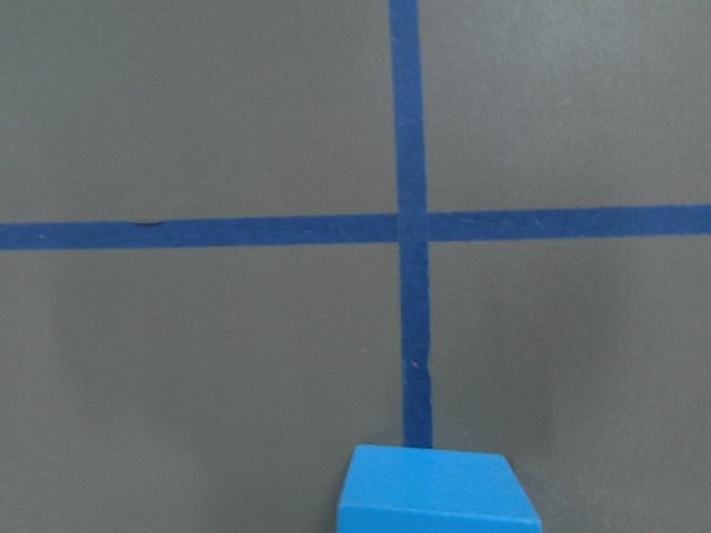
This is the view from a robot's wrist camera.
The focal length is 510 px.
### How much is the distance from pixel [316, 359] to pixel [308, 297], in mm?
22

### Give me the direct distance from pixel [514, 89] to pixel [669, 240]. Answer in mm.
72

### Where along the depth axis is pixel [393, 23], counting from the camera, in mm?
181

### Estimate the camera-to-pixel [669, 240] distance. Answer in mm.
170

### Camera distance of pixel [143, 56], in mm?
190

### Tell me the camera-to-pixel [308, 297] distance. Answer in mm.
182

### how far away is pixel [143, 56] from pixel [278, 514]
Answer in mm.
174

